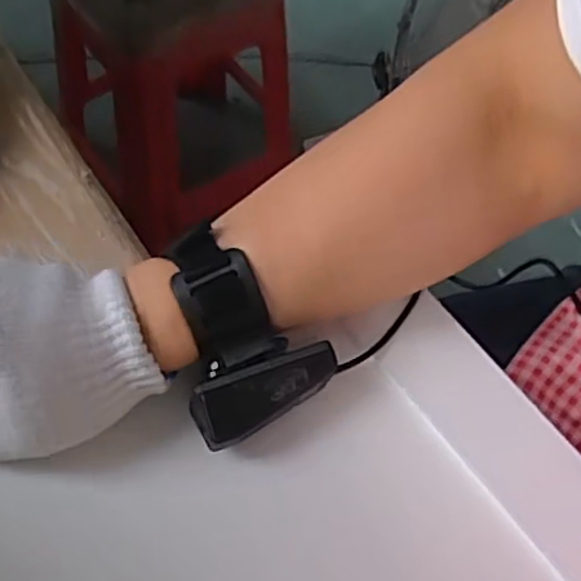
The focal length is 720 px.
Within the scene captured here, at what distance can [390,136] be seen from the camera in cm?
32.7

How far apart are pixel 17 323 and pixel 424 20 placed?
1.046m

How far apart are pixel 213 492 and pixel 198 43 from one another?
867mm

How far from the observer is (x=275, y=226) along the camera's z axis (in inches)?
12.83

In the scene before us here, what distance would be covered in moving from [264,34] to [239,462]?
930 millimetres

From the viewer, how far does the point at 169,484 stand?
342 mm

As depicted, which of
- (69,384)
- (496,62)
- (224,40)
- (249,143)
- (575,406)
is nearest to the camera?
(69,384)

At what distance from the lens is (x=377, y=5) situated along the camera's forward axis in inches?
74.54

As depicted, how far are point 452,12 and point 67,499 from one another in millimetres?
1093

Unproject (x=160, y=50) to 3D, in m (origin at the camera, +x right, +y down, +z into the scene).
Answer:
(-0.186, -0.327, 1.050)

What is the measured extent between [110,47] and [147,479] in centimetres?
88.2

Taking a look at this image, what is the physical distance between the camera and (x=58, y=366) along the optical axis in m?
0.296

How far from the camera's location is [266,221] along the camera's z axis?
32.7 cm

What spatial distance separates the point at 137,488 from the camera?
0.338 m

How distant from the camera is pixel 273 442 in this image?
0.355 m

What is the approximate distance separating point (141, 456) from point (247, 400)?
0.063 metres

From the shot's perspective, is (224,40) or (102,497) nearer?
(102,497)

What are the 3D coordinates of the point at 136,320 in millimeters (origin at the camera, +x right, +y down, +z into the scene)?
(-68, 14, 311)

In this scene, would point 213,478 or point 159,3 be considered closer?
point 213,478

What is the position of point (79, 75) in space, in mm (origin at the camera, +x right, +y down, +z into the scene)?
(-394, -388, 1364)

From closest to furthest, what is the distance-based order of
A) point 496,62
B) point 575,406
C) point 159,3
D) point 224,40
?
point 496,62 < point 575,406 < point 159,3 < point 224,40

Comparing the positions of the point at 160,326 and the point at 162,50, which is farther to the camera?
the point at 162,50

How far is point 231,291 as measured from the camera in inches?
12.60
